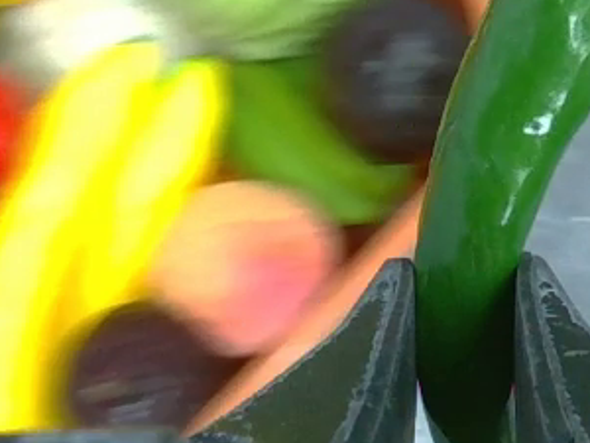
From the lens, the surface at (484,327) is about 14 centimetres away.
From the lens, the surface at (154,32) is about 37 centimetres away.
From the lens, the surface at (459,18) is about 31 centimetres away.
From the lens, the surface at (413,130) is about 30 centimetres away.
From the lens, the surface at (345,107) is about 30 centimetres away.
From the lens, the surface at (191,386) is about 30 centimetres away.
